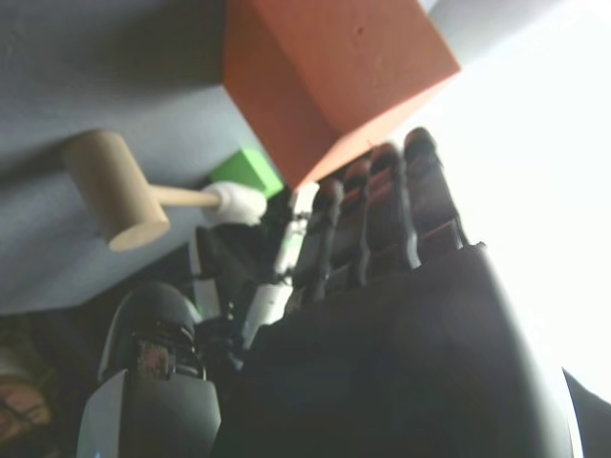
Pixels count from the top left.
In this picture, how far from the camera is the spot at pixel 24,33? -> Approximately 4.9 inches.
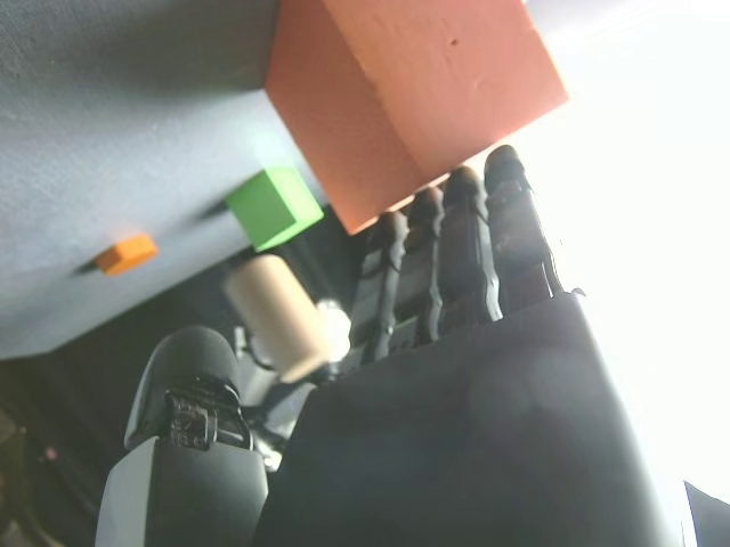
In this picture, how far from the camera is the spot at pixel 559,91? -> Approximately 7.2 inches.
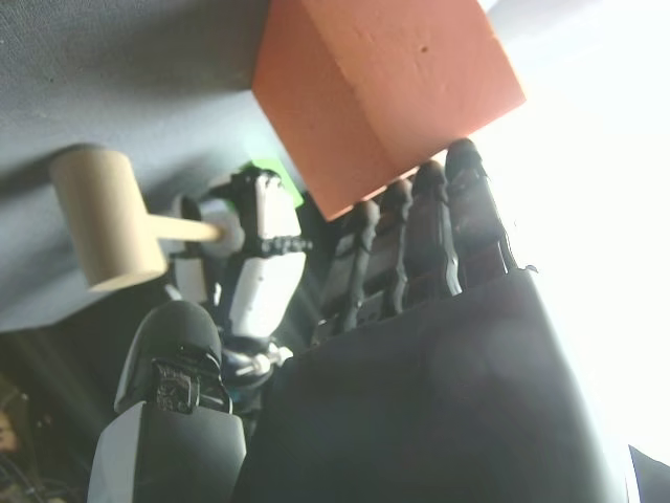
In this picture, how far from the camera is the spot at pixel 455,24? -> Approximately 7.0 inches.
